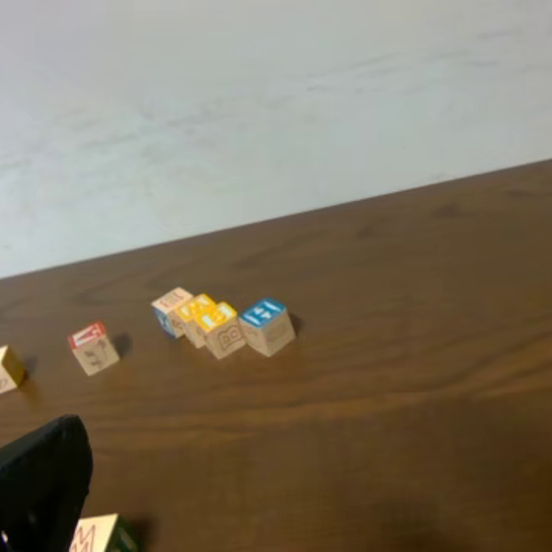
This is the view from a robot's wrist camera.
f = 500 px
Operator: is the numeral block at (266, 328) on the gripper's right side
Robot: Nope
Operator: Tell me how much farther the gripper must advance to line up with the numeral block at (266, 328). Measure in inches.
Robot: About 10.1in
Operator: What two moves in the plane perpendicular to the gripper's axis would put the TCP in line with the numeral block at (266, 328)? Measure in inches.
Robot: 1.8in left / 4.9in down
